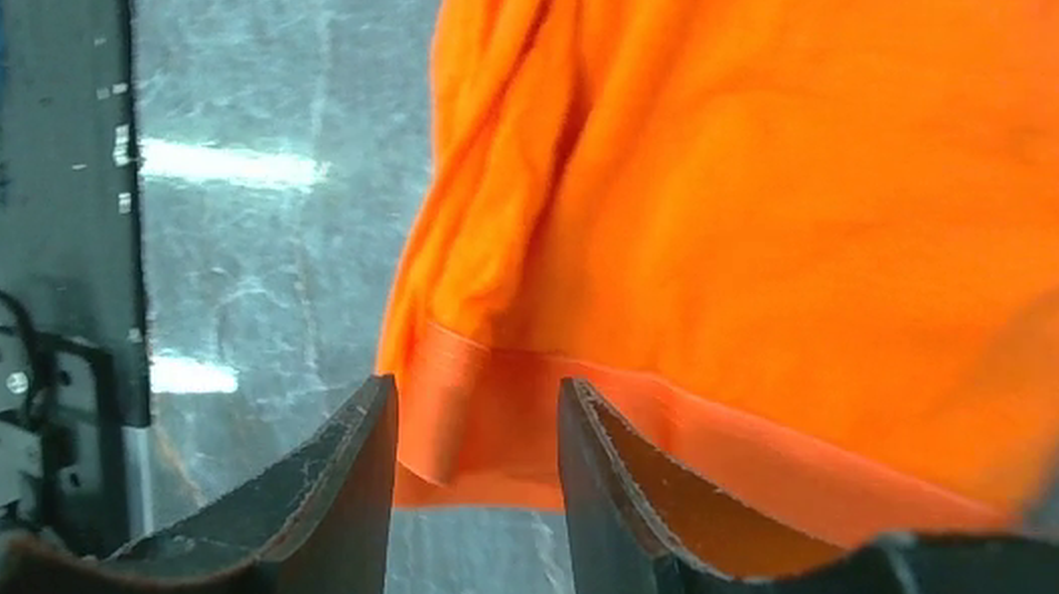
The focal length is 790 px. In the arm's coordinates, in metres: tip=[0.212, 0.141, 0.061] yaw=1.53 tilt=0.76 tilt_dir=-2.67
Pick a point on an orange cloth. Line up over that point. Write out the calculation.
Orange cloth: pixel (784, 73)
Where the gripper would land: (552, 346)
Error right in the image ≈ 0.048 m
Error up in the image ≈ 0.061 m
Image right, in the arm's axes = (cos(yaw), sin(yaw)) = (cos(1.53), sin(1.53)) = (0.041, 0.999)
Image up, in the arm's axes = (-sin(yaw), cos(yaw)) = (-0.999, 0.041)
Move = error right × image right + error up × image up = 0.048 × (0.041, 0.999) + 0.061 × (-0.999, 0.041) = (-0.059, 0.050) m
Target = tip + move = (0.212, 0.141) + (-0.059, 0.050) = (0.153, 0.191) m
Distance to move = √((-0.059)² + 0.050²) = 0.077 m
Lined up before moving (within 0.02 m)? 0.077 ≥ 0.02, so no
